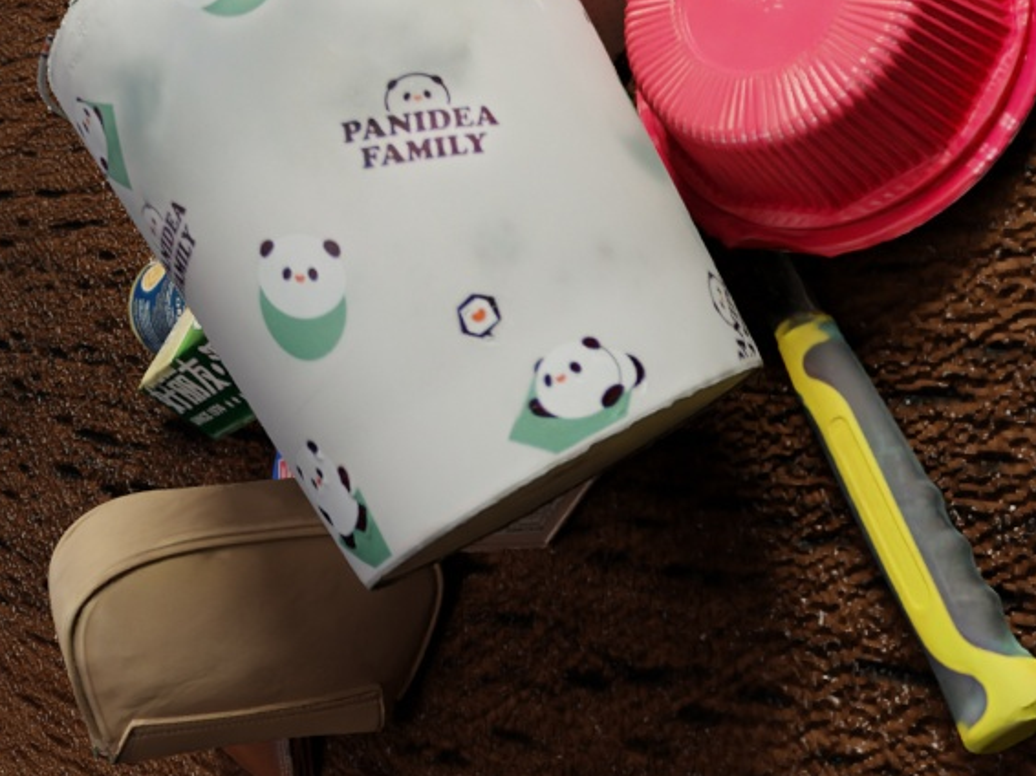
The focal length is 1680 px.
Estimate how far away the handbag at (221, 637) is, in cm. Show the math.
Endpoints: (51, 614), (437, 614)
Actual size ≈ 20.7 cm
Size in the image = 437 - 51 = 386 px
Distance from the camera = focal length · actual size / size in the image = 1680 · 20.7 / 386 = 90.1 cm
